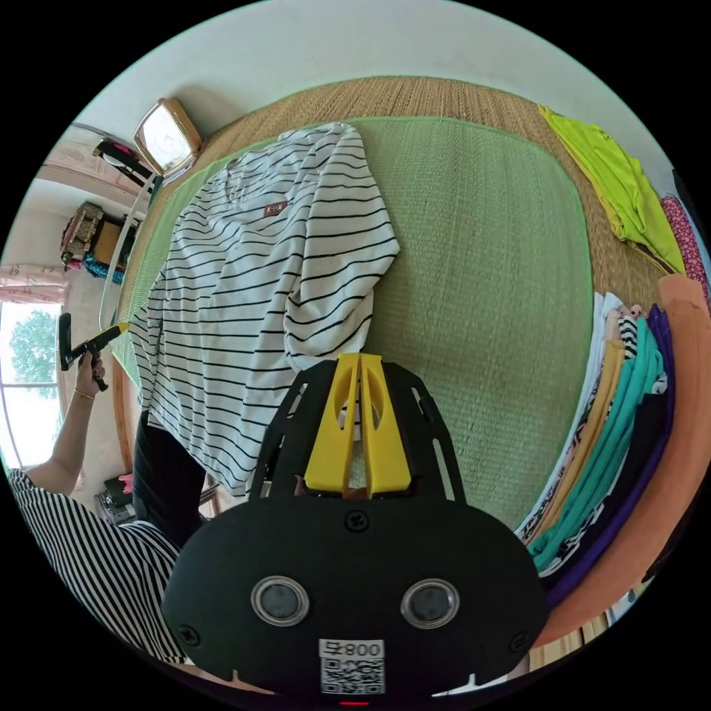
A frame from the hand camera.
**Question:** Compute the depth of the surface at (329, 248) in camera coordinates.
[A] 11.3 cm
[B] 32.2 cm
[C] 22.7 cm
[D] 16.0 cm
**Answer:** [C] 22.7 cm

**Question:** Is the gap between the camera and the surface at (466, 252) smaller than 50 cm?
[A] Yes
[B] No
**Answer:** [A] Yes

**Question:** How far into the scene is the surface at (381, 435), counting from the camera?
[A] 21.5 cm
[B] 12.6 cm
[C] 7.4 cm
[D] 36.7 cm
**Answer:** [C] 7.4 cm

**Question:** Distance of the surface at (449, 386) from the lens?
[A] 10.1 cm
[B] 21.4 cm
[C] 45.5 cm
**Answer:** [B] 21.4 cm

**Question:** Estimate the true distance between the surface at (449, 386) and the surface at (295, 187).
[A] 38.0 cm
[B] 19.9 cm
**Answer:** [A] 38.0 cm

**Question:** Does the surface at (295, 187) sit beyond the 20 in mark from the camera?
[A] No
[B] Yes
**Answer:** [A] No

